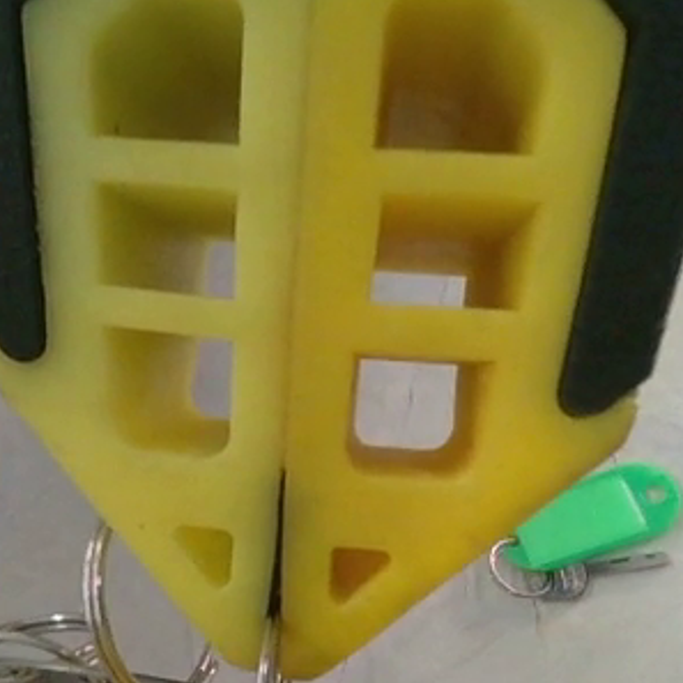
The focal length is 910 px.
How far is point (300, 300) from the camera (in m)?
0.065
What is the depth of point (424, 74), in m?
0.064
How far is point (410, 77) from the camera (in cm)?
6.4
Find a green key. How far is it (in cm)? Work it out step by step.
Pixel: (626, 507)
Opposite edges: (507, 547), (679, 487)
Size in pixels = sqrt((679 - 507)**2 + (547 - 487)**2) = 182 px
Real size ~ 4.8 cm
Distance = focal length * real size / size in pixels = 910 * 4.8 / 182 = 24.0 cm
